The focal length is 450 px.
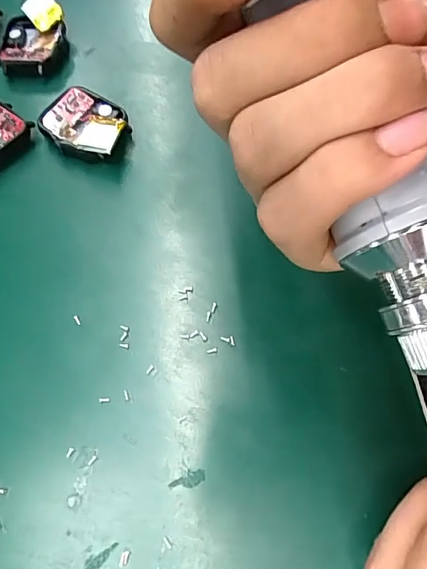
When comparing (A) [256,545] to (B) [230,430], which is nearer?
(A) [256,545]

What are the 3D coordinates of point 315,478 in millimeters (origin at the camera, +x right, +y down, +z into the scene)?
(41, 78, 178)

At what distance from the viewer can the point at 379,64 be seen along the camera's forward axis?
91mm

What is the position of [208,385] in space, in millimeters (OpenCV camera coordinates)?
(-2, 44, 195)

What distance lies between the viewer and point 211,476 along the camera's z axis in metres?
0.179

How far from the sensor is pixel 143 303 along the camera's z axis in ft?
0.695

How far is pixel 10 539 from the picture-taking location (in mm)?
168

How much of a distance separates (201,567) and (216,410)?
0.059 m

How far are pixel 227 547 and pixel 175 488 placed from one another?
0.029m

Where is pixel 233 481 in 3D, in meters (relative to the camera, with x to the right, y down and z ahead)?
(0.008, 0.080, 0.178)

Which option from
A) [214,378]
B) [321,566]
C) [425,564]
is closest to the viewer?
[425,564]

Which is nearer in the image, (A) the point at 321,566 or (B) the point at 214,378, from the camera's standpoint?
(A) the point at 321,566

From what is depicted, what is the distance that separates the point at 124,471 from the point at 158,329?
62mm

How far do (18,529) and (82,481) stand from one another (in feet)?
0.095

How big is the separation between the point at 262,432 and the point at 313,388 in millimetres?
29

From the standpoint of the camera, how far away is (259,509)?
173 mm

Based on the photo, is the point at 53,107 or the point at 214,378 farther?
the point at 53,107

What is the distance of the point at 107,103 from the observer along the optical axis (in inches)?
9.97

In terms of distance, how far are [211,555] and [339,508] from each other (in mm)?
53

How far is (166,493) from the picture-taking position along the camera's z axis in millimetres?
176

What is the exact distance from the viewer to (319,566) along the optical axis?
164mm

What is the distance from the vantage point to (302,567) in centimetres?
16.4

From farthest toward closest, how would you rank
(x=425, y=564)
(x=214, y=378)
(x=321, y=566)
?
(x=214, y=378) > (x=321, y=566) > (x=425, y=564)
